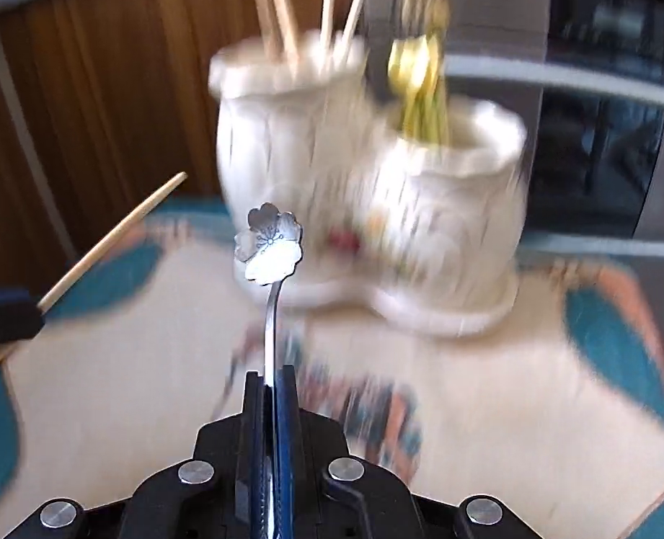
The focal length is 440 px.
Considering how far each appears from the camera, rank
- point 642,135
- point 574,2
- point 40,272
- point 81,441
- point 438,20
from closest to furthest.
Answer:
point 81,441, point 438,20, point 574,2, point 642,135, point 40,272

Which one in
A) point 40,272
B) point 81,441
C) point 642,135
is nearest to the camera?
point 81,441

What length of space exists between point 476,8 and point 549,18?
8.5 centimetres

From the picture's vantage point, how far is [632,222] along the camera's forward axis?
0.532m

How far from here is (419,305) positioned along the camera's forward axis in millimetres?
253

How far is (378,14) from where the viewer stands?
407 mm

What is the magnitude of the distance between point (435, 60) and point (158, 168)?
425mm

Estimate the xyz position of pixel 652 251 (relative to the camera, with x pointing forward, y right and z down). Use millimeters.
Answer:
(511, 460, -27)

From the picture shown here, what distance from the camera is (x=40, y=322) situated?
0.158 metres

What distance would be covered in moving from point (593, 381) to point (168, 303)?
0.941ft

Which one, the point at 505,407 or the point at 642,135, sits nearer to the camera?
the point at 505,407

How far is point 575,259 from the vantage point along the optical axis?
312 millimetres

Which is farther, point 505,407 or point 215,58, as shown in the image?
point 215,58

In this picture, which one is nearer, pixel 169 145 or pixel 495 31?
pixel 495 31

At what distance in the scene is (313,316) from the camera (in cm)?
28.5

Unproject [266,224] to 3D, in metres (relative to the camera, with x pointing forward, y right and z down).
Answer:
(0.159, -0.024, -0.016)

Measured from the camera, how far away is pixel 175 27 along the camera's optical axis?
0.421m

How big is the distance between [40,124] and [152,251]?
1.169 feet

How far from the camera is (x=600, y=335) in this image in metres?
0.254

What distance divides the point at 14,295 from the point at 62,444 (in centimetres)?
10.9

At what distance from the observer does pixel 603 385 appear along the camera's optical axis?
0.226 metres

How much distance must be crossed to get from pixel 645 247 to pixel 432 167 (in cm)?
50.3

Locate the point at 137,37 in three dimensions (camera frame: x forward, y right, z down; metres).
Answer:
(0.427, -0.216, -0.272)
